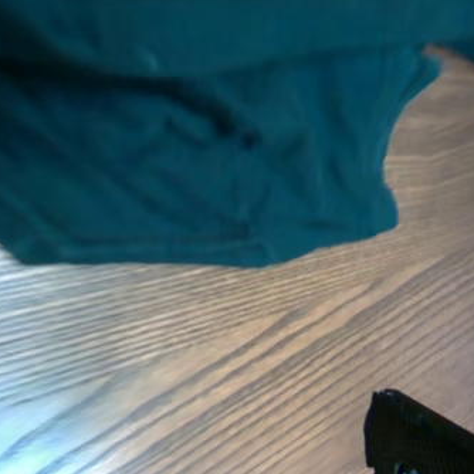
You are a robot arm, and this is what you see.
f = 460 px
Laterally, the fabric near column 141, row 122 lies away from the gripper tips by 13 mm to the left.
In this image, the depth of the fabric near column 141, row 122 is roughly 192 mm.
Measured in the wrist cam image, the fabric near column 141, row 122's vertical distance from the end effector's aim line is 32 mm up.
